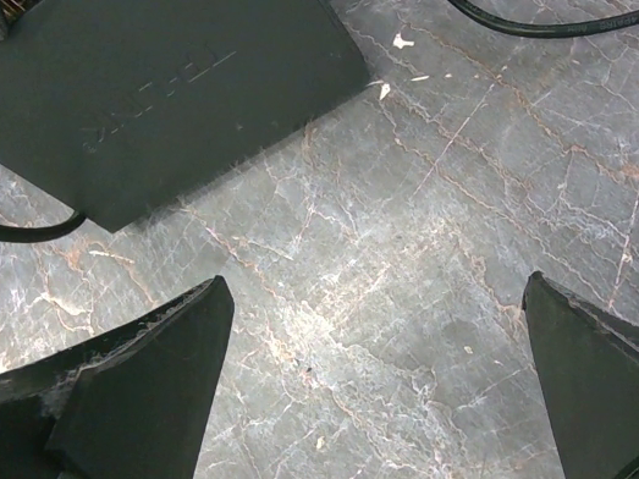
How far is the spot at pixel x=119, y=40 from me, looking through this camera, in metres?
Somewhere near 0.212 m.

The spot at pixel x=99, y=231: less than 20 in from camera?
yes

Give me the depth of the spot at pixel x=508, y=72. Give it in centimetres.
Around 21.7 cm.

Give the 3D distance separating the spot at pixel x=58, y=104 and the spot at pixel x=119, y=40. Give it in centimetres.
Approximately 4.2 cm.

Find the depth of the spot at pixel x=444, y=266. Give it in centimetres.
Depth: 21.5 cm.

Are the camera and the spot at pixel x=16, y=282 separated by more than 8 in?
yes

